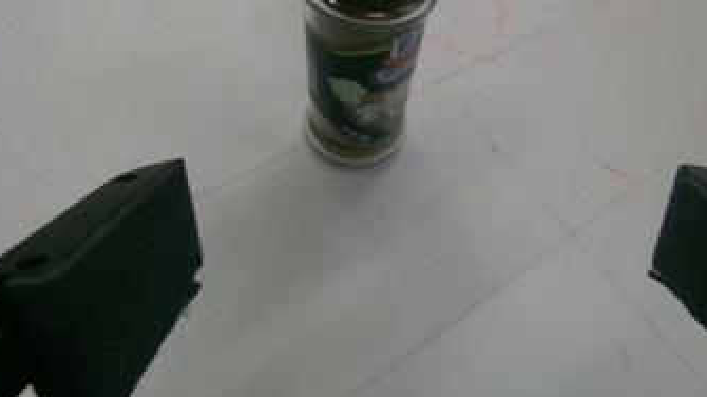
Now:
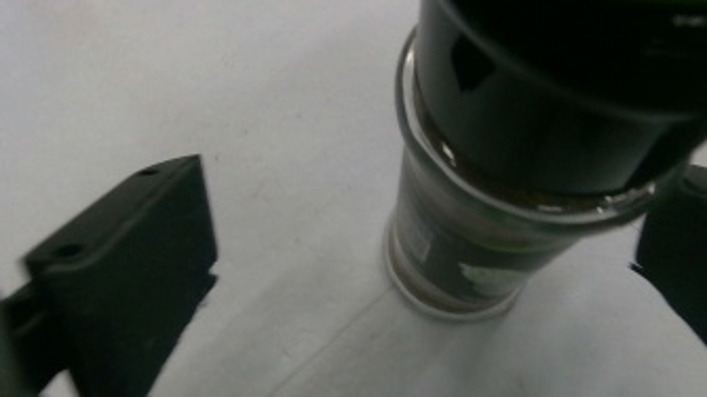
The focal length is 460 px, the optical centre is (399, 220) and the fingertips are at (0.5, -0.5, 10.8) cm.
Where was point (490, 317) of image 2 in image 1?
[386, 158]
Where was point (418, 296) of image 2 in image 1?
[320, 145]
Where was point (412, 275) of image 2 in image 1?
[316, 120]
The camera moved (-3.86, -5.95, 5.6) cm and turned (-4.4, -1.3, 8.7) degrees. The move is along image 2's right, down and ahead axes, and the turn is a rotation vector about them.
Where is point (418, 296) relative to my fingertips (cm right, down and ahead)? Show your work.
Same point in image 1: (320, 145)
Lens distortion: small
Without the rotation = (320, 145) rotated by (4.4, 1.3, -8.7) degrees = (316, 121)
Disparity in y = 121 - 296 = -175 px
Pixels from centre = 121 - 220 = -99 px
Depth = (focal length · move down - pixels from centre · move ahead) / disparity = (460 · (-5.95) - (-99) · 5.6) / (-175) = (-2737 - (-554.4)) / (-175) = -2182.6 / (-175) = 12.5 cm
Right of the camera = (x - centre x) · depth / focal length = (418 - 399) · 12.5 / 460 = 0.5 cm
Down from the camera = (y - centre y) · depth / focal length = (296 - 220) · 12.5 / 460 = 2.1 cm
From the fingertips = (right, down, depth) - fingertips = (0.5, 2.1, 12.5) - (0.5, -0.5, 10.8) = (0.0, 2.6, 1.7) cm
Would closing now pinch that exact spot? no
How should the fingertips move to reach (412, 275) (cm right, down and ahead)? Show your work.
Same point in image 1: (316, 120)
Lens distortion: small
Without the rotation = (316, 120) rotated by (4.4, 1.3, -8.7) degrees = (308, 96)
Disparity in y = 96 - 275 = -179 px
Pixels from centre = 96 - 220 = -124 px
Depth = (focal length · move down - pixels from centre · move ahead) / disparity = (460 · (-5.95) - (-124) · 5.6) / (-179) = (-2737 - (-694.4)) / (-179) = -2042.6 / (-179) = 11.4 cm
Right of the camera = (x - centre x) · depth / focal length = (412 - 399) · 11.4 / 460 = 0.3 cm
Down from the camera = (y - centre y) · depth / focal length = (275 - 220) · 11.4 / 460 = 1.4 cm
From the fingertips = (right, down, depth) - fingertips = (0.3, 1.4, 11.4) - (0.5, -0.5, 10.8) = (-0.2, 1.9, 0.6) cm
Would closing now pinch that exact spot? no
